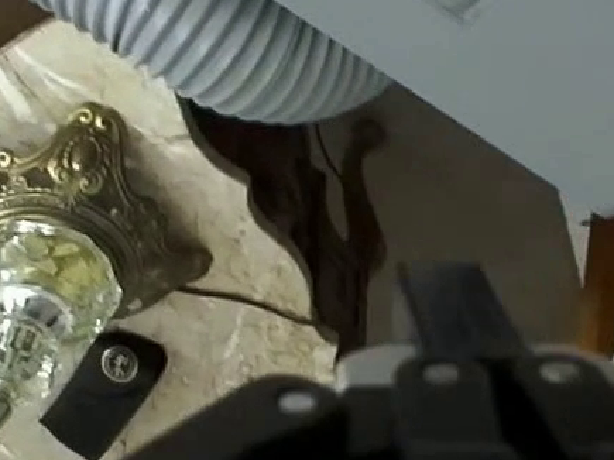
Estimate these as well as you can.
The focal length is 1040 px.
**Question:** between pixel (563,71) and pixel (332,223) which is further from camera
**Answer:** pixel (332,223)

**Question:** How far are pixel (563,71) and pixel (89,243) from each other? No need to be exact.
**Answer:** 43 centimeters

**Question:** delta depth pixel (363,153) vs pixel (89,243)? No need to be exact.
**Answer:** 72 centimeters

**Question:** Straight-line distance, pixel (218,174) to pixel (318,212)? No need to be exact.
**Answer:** 28 centimeters

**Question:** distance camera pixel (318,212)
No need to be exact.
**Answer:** 109 centimeters

